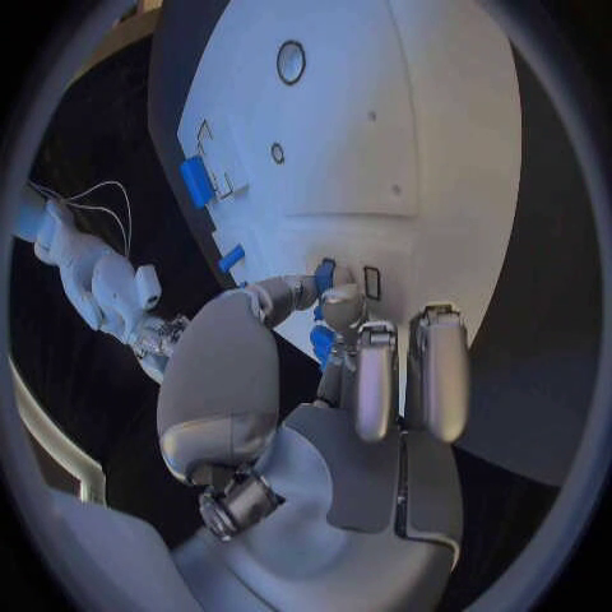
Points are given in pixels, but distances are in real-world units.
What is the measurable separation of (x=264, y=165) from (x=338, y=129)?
76 millimetres

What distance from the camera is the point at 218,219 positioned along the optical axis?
256 millimetres

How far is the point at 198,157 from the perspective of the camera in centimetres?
17.7

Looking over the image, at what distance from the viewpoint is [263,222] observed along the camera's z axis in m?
0.17

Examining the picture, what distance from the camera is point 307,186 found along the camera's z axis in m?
0.11

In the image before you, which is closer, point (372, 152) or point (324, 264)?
point (372, 152)

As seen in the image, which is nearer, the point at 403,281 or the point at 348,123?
the point at 348,123

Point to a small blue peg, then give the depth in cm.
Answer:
(327, 270), 12.9 cm

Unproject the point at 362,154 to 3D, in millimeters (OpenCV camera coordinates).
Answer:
(28, -63, 74)

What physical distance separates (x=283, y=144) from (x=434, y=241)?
0.11 m

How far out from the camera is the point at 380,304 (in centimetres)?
12.6

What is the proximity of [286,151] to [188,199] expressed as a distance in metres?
0.40

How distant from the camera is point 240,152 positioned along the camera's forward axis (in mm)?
133

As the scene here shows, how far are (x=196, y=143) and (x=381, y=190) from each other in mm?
253

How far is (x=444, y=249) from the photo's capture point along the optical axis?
2.91 inches

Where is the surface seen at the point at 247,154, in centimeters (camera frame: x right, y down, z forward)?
(-5.7, -11.1, 12.9)

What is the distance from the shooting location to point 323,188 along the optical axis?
102 mm
